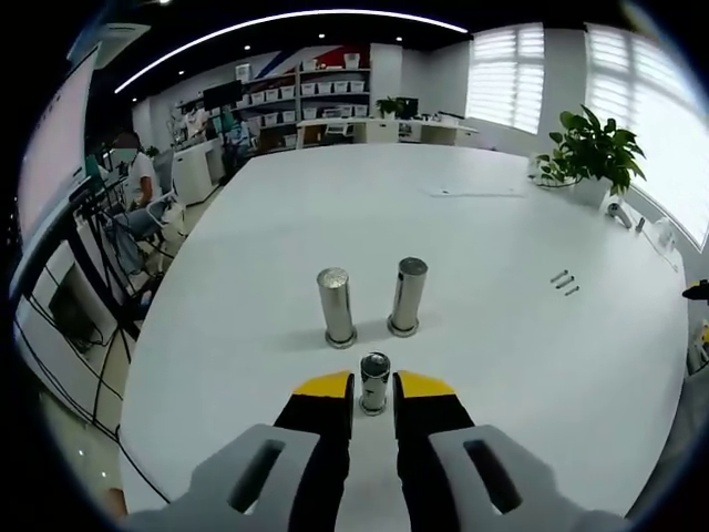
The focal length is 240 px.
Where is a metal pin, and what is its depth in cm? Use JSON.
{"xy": [334, 279], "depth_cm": 14.3}
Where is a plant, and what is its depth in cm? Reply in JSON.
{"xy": [388, 105], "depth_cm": 262.0}
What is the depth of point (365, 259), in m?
0.260
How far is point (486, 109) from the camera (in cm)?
272.1
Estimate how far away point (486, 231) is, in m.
0.320
